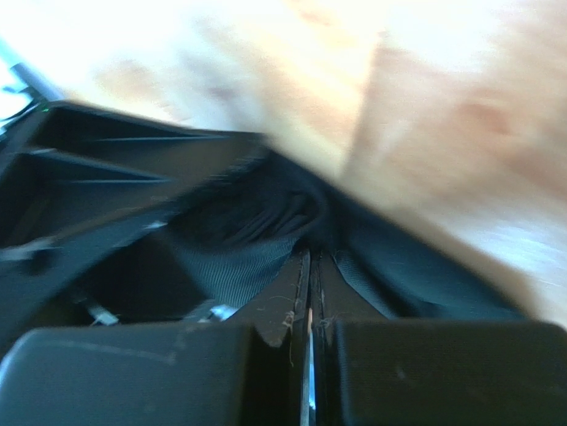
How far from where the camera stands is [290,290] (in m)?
0.10

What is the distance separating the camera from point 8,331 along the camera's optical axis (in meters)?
0.12

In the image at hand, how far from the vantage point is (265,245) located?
14.7cm

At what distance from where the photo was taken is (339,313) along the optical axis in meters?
0.08

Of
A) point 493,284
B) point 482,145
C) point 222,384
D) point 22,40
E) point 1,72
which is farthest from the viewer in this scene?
point 1,72

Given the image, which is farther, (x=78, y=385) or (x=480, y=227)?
(x=480, y=227)

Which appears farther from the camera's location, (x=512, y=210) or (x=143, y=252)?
(x=143, y=252)

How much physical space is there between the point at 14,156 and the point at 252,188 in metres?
0.08

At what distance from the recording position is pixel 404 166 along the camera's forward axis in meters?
0.11

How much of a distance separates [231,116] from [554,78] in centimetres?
12.6

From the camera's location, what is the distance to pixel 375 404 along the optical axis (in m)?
0.03

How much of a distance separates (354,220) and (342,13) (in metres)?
0.07

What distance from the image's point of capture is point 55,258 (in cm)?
12.2

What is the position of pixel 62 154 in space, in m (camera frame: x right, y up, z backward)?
(-0.075, 0.020, -0.141)

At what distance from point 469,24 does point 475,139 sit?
25 millimetres

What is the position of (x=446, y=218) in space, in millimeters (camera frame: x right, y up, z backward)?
(46, -2, -108)

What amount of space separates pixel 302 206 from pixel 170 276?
78 mm

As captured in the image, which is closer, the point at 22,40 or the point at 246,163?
the point at 246,163

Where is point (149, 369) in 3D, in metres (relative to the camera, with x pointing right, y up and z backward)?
(-0.011, -0.013, -0.033)

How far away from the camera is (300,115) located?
128 mm

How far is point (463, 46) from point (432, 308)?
0.08 metres

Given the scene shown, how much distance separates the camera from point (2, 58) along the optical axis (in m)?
0.56

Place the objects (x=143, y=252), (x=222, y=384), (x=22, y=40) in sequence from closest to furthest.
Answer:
(x=222, y=384), (x=143, y=252), (x=22, y=40)
